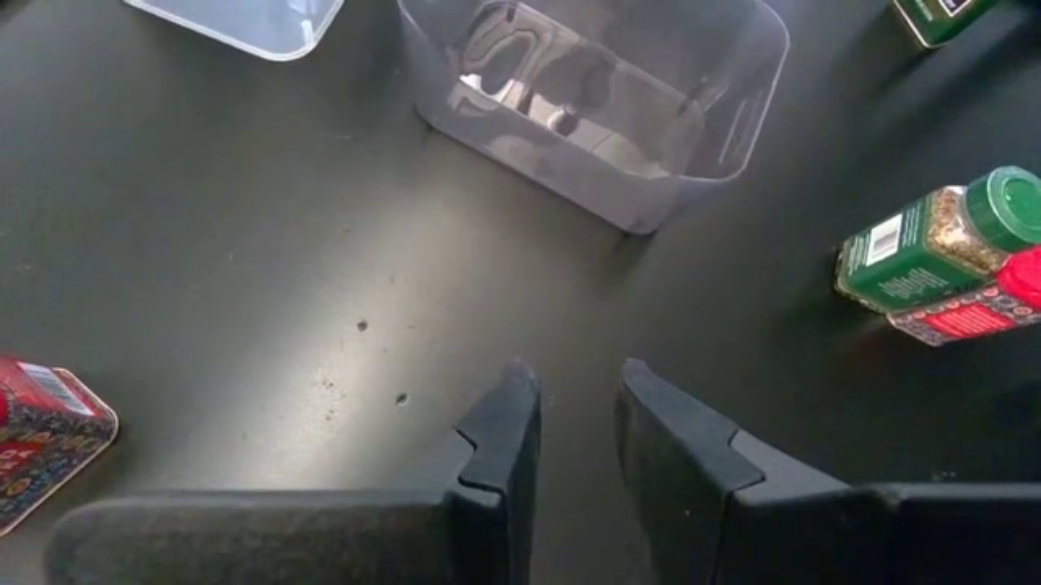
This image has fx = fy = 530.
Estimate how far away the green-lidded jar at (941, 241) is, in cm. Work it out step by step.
Actual size ≈ 6.0 cm
Edges: (925, 197), (959, 292)
Size in pixels = sqrt((959 - 925)^2 + (292 - 197)^2) = 101 px
Depth = focal length * actual size / size in pixels = 530 * 6.0 / 101 = 31.5 cm
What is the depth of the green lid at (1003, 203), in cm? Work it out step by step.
Actual size ≈ 4.3 cm
Edges: (1003, 168), (1003, 249)
Size in pixels = 249 - 168 = 81 px
Depth = focal length * actual size / size in pixels = 530 * 4.3 / 81 = 28.1 cm
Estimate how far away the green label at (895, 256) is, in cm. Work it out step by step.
Actual size ≈ 5.8 cm
Edges: (878, 225), (922, 304)
Size in pixels = sqrt((922 - 878)^2 + (304 - 225)^2) = 90 px
Depth = focal length * actual size / size in pixels = 530 * 5.8 / 90 = 34.2 cm
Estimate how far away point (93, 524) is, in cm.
3.5
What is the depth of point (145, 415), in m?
0.265
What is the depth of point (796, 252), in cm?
37.5
